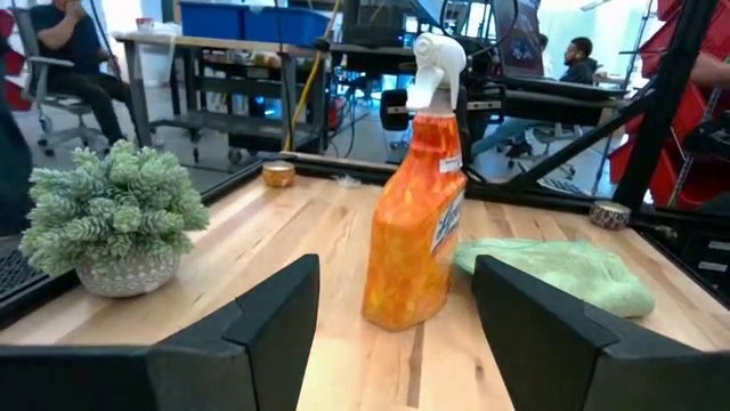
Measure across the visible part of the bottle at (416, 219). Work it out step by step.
Physical size ≈ 28.0 cm
Endpoints: (399, 329), (446, 37)
Size in the image = √((446 - 399)² + (329 - 37)²) = 296 px
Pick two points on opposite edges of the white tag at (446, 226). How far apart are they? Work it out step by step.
Physical size ≈ 5.5 cm
Endpoints: (440, 245), (458, 194)
Size in the image = √((458 - 440)² + (245 - 194)²) = 54 px
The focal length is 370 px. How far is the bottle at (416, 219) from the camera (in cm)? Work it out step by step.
Distance = focal length · physical size / size in the image = 370 · 28.0 / 296 = 35.0 cm
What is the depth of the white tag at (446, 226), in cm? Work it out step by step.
Distance = focal length · physical size / size in the image = 370 · 5.5 / 54 = 37.7 cm
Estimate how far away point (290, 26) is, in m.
2.735
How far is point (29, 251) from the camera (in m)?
0.322
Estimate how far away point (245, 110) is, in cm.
388.0
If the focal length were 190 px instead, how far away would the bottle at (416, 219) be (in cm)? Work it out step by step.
Distance = focal length · physical size / size in the image = 190 · 28.0 / 296 = 18.0 cm
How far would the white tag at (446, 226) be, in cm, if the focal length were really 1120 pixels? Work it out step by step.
Distance = focal length · physical size / size in the image = 1120 · 5.5 / 54 = 114.1 cm
